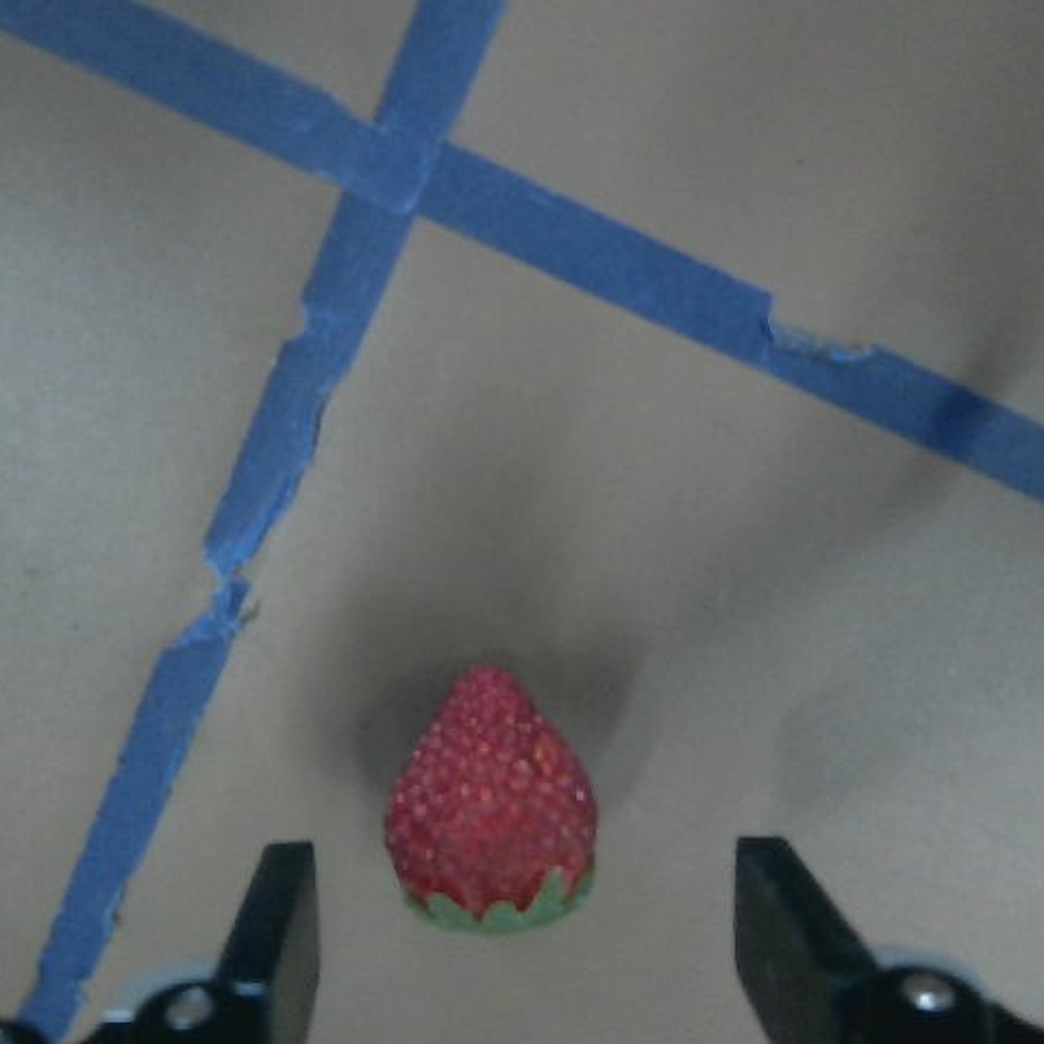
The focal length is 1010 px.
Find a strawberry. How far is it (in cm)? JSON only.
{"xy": [490, 814], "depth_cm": 13.9}
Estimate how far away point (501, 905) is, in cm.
13.7
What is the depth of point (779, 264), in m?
0.135
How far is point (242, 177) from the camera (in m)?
0.129
